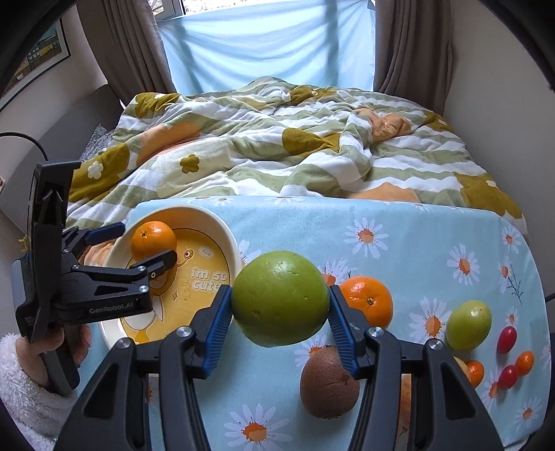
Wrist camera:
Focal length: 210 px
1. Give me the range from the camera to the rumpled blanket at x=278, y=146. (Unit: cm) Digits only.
59.5
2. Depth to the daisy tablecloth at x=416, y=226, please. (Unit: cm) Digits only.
23.3
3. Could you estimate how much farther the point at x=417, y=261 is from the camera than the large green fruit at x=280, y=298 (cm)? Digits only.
11.9
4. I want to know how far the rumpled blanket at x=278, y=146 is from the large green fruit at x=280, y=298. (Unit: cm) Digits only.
58.7
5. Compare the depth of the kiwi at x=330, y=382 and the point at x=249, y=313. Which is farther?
kiwi at x=330, y=382
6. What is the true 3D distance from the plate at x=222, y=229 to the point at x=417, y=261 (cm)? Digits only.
22.4
